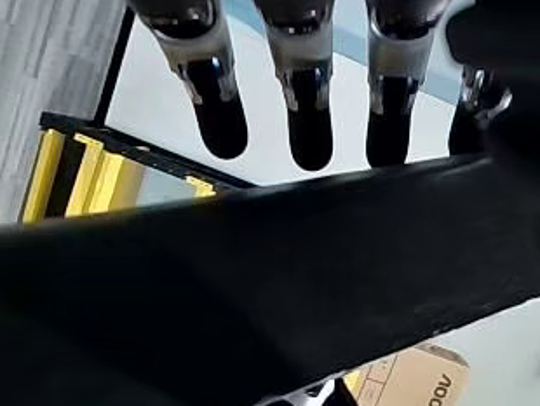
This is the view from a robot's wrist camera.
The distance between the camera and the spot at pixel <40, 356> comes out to 115 millimetres.
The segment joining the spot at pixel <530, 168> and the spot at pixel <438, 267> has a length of 47 millimetres.
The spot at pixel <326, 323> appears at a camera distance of 127 millimetres.
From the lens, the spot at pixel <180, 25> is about 156 millimetres away.
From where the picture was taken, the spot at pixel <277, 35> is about 163 millimetres away.
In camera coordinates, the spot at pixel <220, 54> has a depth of 178 millimetres.
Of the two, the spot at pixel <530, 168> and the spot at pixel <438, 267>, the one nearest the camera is the spot at pixel <530, 168>.
